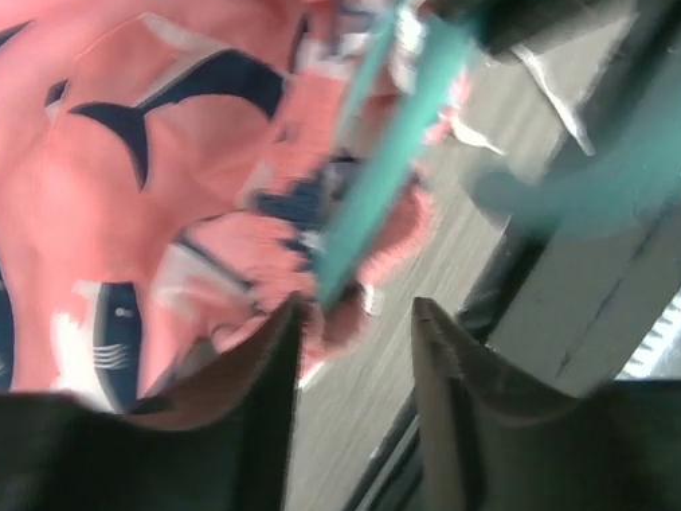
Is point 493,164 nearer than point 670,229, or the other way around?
point 493,164

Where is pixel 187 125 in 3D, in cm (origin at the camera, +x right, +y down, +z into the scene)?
(-6.2, -5.3, 21.8)

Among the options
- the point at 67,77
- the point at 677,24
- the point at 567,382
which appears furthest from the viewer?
the point at 567,382

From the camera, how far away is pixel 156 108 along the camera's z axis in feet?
0.69

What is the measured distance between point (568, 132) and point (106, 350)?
0.863 feet

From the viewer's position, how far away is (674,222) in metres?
0.31

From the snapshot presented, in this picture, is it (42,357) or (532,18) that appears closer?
(532,18)

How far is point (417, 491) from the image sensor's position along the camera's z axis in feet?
1.19

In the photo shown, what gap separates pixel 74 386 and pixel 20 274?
7.3cm

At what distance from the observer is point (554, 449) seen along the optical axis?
0.05 meters

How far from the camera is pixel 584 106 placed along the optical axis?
28.5cm

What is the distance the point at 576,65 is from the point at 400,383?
0.21m

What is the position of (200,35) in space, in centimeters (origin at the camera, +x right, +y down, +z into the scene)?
(-5.5, -8.6, 20.7)

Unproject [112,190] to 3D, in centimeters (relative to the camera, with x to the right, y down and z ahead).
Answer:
(-8.8, -2.5, 20.8)

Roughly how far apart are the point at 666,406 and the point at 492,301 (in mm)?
303

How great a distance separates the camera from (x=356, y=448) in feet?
1.13

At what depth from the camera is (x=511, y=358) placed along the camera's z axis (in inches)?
13.10

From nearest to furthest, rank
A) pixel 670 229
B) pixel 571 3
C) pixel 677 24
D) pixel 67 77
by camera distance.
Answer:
pixel 571 3 < pixel 67 77 < pixel 677 24 < pixel 670 229

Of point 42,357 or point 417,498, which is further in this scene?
point 417,498

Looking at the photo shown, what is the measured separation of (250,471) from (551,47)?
0.26 metres

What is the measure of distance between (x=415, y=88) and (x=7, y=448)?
0.334ft

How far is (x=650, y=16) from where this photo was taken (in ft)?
0.89

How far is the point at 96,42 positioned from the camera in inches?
7.25
